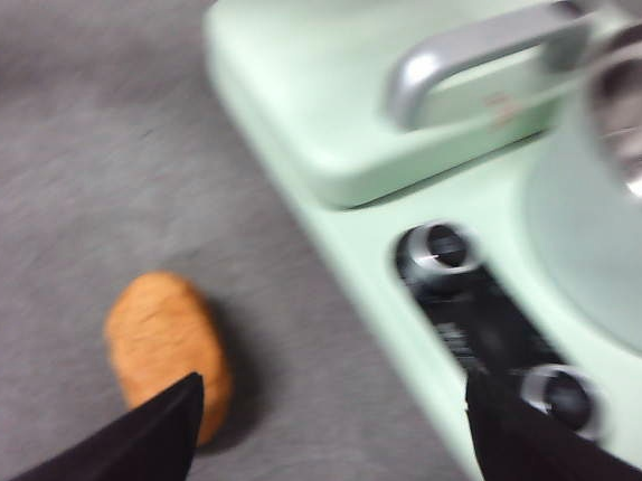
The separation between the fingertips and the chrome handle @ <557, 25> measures 235 mm.
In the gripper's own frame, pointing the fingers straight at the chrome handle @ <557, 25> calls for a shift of 114 mm to the right and 94 mm up.
